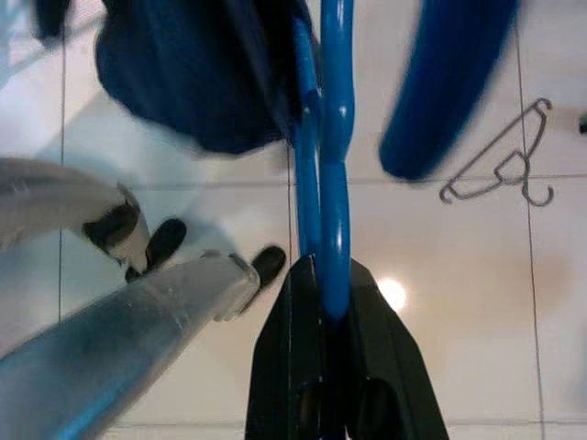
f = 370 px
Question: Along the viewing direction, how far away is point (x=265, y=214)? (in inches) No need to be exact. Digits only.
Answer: 31

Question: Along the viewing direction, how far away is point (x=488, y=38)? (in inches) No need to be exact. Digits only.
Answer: 3

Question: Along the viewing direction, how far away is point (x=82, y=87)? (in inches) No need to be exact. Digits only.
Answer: 33

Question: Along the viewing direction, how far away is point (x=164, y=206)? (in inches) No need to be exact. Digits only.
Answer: 31

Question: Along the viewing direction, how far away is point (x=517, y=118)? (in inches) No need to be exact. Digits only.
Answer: 31

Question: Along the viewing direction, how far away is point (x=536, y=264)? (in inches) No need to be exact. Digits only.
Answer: 31

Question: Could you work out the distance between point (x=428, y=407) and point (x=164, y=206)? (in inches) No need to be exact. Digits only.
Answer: 31

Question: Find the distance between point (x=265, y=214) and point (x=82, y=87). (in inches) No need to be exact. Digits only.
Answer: 20

